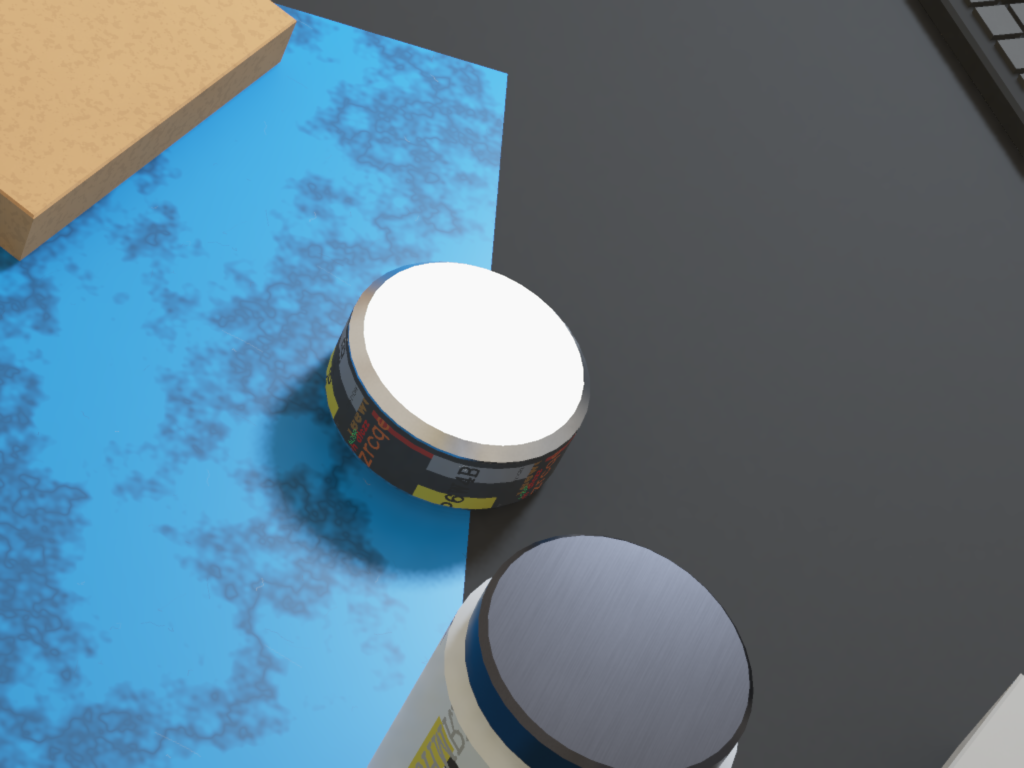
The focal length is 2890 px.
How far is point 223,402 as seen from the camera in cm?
95.3

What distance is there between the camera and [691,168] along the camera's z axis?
3.627 feet

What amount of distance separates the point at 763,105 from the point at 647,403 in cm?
17.8

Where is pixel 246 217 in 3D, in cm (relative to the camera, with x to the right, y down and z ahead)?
(-9.3, -5.8, 100.9)

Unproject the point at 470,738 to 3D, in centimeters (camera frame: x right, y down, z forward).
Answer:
(-1.1, 9.3, 75.7)

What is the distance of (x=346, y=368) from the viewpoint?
37.27 inches

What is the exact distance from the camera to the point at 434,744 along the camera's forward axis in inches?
30.43

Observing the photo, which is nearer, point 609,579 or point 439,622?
point 609,579

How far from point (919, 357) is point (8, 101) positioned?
351 mm

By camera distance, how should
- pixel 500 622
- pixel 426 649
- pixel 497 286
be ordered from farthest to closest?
pixel 497 286 > pixel 426 649 > pixel 500 622

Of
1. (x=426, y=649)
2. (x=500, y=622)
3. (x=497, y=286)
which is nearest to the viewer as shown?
(x=500, y=622)

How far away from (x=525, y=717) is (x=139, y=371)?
258mm

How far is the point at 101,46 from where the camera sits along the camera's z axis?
1.004m

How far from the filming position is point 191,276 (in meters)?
0.983

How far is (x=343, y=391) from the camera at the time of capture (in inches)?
37.39

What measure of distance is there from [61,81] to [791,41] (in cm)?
32.9

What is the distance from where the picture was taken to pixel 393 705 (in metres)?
0.900

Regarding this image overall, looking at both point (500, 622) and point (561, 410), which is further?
point (561, 410)

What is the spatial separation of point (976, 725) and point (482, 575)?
17.1 cm

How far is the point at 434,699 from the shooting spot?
2.537 ft

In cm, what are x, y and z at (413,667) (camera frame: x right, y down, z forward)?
(-3.1, 9.0, 91.2)

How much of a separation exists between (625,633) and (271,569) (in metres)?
0.181
